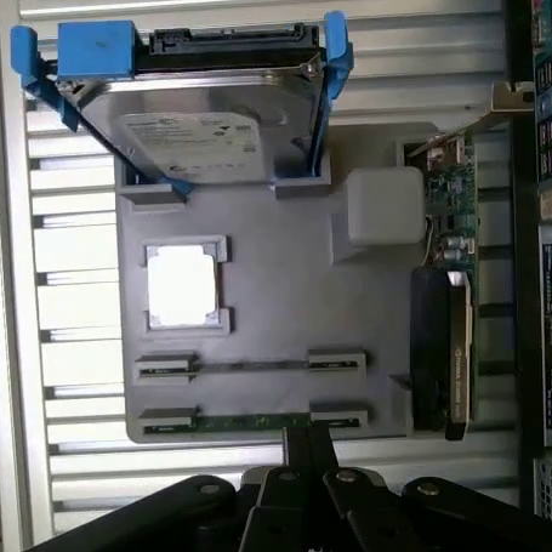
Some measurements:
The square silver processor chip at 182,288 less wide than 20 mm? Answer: No
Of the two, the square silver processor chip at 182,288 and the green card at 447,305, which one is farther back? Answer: square silver processor chip
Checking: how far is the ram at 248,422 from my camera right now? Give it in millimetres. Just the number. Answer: 316
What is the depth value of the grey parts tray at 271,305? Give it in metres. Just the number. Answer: 0.32
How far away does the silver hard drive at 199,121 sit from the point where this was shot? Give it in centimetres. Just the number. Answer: 21
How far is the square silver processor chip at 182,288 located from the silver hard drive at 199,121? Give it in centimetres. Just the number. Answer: 12
